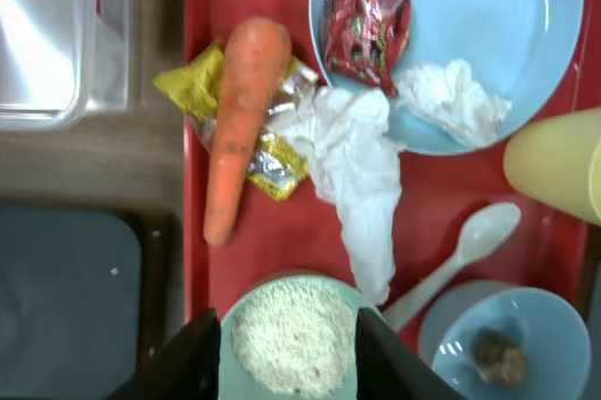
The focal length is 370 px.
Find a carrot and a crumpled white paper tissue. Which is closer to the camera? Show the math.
Carrot: pixel (239, 125), depth: about 22.7 cm
Crumpled white paper tissue: pixel (365, 205), depth: about 20.4 cm
Comparison: 20.4 < 22.7
Answer: crumpled white paper tissue
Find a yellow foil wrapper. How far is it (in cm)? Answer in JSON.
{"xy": [189, 85], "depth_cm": 22.6}
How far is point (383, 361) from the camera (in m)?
0.067
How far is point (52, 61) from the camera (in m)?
0.240
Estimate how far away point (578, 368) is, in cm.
26.3
